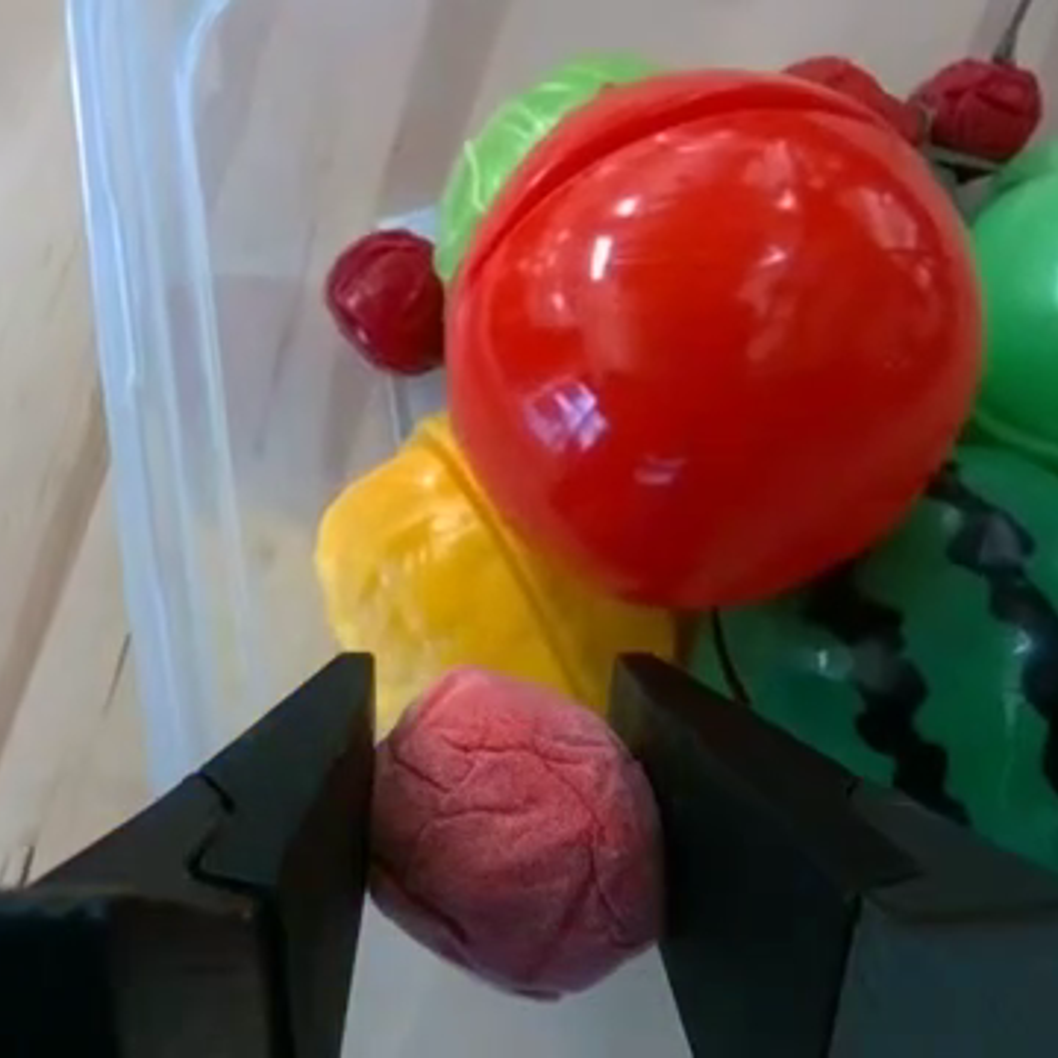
Prompt: Does nudging the striped watermelon ball toward the right edge of the picture mean closing in on the red tomato at x=712, y=327 sideways? Format: JSON
Response: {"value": "no"}

Prompt: Relative to the red tomato at x=712, y=327, is steering to the right a move toward or away from it? Format: JSON
Response: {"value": "toward"}

Prompt: Which vertical edge of the picture, left or right, is nearest to the striped watermelon ball? Format: JSON
Response: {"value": "right"}

